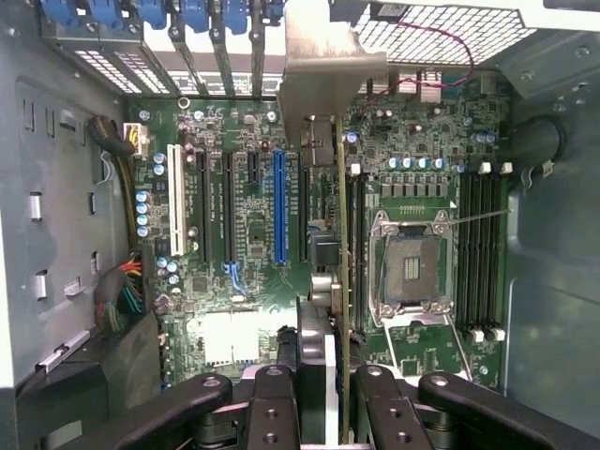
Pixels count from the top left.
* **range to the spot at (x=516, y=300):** 32.5 cm.
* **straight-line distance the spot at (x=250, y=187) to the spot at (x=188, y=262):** 8.0 cm.
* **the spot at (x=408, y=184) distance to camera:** 31.7 cm.
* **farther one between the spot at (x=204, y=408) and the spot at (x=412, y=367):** The spot at (x=412, y=367).
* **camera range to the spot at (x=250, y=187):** 30.3 cm.
